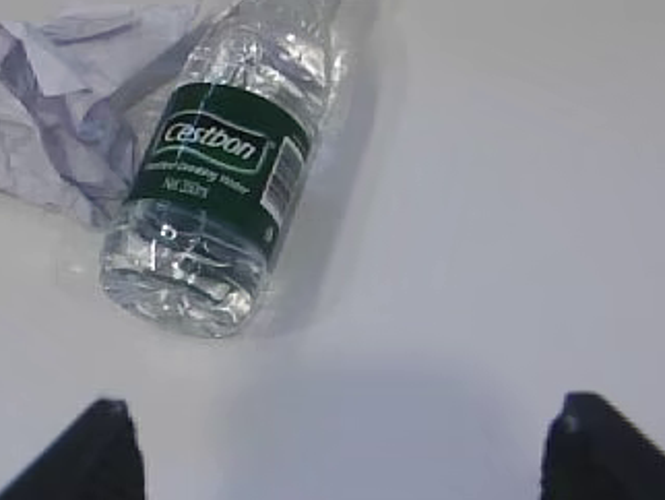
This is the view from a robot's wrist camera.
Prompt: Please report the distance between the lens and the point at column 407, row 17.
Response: approx. 45.8 cm

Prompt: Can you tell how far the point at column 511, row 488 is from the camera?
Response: approx. 35.1 cm

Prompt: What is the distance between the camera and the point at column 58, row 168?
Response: approx. 39.2 cm

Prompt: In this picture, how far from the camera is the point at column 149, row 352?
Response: approx. 40.0 cm

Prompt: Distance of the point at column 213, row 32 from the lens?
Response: approx. 40.4 cm

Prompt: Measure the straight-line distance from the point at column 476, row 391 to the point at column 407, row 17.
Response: approx. 18.2 cm

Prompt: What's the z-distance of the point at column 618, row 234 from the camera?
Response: approx. 38.7 cm

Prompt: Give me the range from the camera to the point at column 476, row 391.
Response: approx. 36.9 cm

